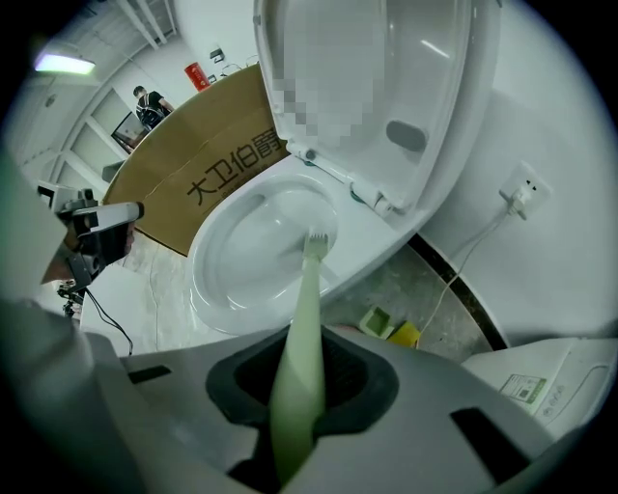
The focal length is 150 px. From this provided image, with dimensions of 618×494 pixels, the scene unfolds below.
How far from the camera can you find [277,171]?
351 millimetres

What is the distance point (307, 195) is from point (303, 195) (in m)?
0.015

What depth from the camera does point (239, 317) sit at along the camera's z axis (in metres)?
0.211

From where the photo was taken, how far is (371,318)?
0.462m

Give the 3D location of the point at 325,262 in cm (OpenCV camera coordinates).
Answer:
(2.4, 1.6, 21.3)

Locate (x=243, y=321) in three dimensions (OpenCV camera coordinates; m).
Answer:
(-0.103, 0.109, 0.207)

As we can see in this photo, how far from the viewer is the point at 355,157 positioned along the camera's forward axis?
0.180 m

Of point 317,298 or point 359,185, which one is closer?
point 317,298

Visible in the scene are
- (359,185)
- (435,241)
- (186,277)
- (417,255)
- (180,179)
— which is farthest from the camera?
(417,255)

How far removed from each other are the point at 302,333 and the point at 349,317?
48.7 cm

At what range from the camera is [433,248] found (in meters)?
0.451

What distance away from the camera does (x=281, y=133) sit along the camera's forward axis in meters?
0.306

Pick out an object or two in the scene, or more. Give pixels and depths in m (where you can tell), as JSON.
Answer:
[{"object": "bowl", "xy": [240, 270], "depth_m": 0.379}, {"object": "wall socket", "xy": [521, 188]}, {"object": "handle", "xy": [296, 357], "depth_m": 0.070}]

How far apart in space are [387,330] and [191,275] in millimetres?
532

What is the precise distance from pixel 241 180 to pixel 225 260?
10.76 inches

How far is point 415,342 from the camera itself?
0.404 m

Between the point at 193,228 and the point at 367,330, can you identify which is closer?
the point at 367,330

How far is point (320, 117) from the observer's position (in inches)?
7.16
